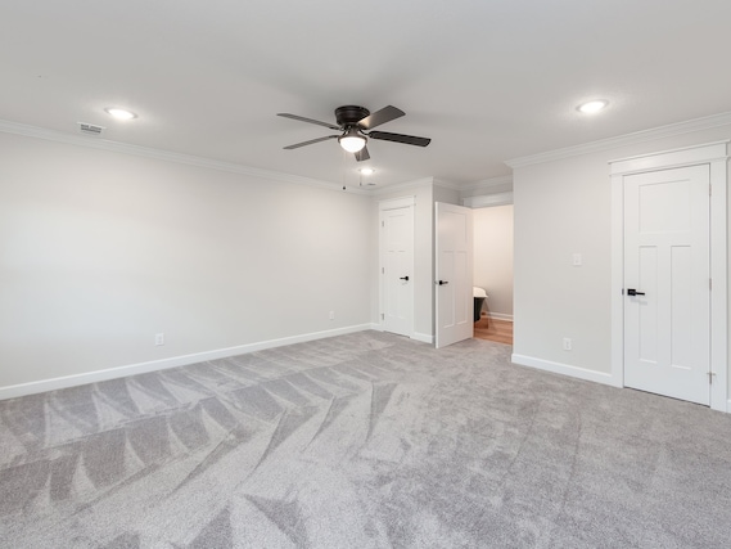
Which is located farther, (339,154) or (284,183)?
(284,183)

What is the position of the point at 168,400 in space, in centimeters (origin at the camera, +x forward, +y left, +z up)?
(315, 172, -111)

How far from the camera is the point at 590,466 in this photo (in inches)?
80.5

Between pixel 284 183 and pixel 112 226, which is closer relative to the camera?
pixel 112 226

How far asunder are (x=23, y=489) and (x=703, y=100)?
16.4 ft

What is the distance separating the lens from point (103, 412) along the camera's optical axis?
293 cm

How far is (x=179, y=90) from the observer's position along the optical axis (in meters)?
2.51

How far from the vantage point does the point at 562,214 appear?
3663 millimetres

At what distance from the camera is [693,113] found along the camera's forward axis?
2.68 metres

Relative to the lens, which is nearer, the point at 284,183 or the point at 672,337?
the point at 672,337

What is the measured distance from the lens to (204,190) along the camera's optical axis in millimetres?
4294

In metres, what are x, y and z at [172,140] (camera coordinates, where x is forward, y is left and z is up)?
(3.59, 1.92, 1.34)

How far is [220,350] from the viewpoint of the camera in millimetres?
4424

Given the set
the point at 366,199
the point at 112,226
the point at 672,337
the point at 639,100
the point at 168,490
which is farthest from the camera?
the point at 366,199

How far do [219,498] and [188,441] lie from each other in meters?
0.74

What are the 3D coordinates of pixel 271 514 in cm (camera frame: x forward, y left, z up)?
(172, 45, -117)

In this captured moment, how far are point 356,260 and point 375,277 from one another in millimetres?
451

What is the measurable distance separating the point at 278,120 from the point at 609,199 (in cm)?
320

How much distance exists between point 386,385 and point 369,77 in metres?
2.64

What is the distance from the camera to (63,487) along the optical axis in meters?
1.97

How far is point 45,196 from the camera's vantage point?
3386mm

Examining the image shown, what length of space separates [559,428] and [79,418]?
3666mm

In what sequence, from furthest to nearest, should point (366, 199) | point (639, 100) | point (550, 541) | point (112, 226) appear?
point (366, 199)
point (112, 226)
point (639, 100)
point (550, 541)
